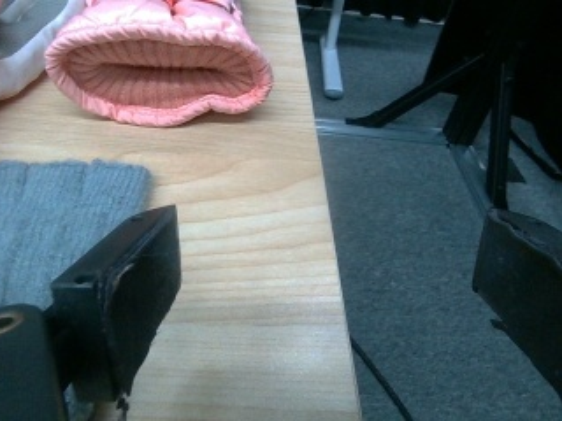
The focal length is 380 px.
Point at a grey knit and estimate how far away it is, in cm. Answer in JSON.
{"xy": [14, 216], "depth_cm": 13.4}
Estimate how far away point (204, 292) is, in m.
0.133
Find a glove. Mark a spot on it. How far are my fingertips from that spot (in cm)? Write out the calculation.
Where the fingertips would meet: at (319, 232), depth ≈ 11.2 cm
Glove: at (157, 62), depth ≈ 17.3 cm
Forward = object depth - fingertip depth = 17.3 - 11.2 = 6.1 cm
Right of the fingertips ≈ -6.9 cm
Down from the fingertips ≈ -7.4 cm
Total distance = √(forward² + right² + down²) = √(6.1² + (-6.9)² + (-7.4)²) = 11.8 cm
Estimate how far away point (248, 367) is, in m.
0.117
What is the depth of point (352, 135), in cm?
123.0
